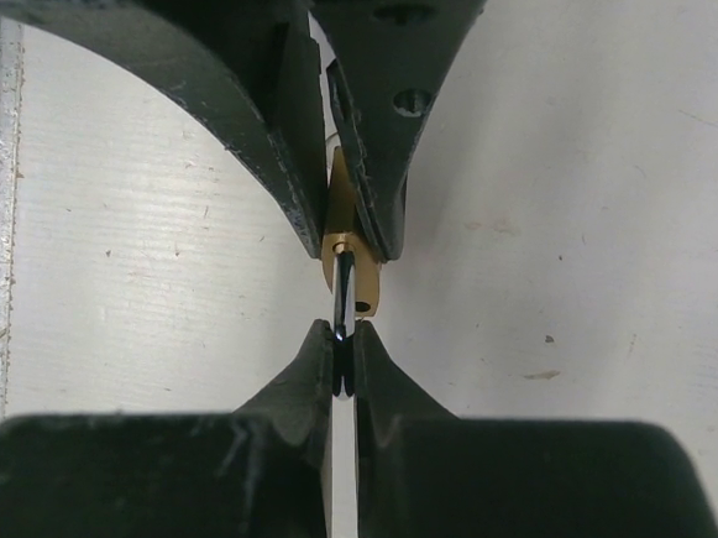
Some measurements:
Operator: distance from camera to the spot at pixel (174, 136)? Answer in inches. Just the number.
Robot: 7.6
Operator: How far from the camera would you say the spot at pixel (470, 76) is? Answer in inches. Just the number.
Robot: 7.5
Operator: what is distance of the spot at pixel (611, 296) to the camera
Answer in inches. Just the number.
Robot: 8.1
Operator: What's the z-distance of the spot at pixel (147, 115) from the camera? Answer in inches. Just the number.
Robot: 7.5
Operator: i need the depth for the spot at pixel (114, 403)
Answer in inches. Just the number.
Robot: 8.3
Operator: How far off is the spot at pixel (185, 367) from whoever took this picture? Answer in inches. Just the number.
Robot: 8.2
